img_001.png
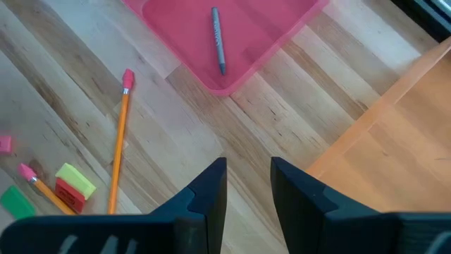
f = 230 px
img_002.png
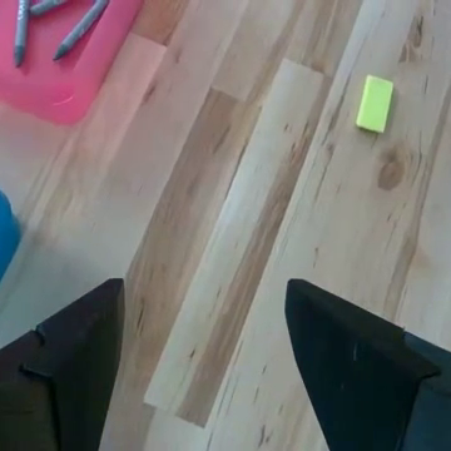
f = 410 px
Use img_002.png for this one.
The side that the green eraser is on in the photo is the right.
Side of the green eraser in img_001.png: left.
